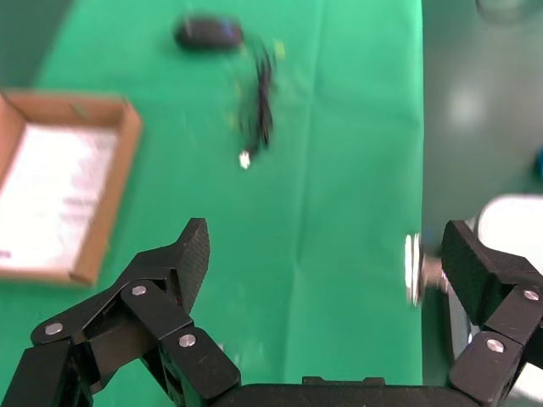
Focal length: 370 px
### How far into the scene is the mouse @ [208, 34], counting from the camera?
Approximately 21.9 inches.

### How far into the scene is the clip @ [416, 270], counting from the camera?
Approximately 16.3 inches.

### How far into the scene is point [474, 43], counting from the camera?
Approximately 21.4 inches.

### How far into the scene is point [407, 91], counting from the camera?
Approximately 20.0 inches.

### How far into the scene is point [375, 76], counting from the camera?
Approximately 20.6 inches.

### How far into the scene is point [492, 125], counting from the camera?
Approximately 19.2 inches.

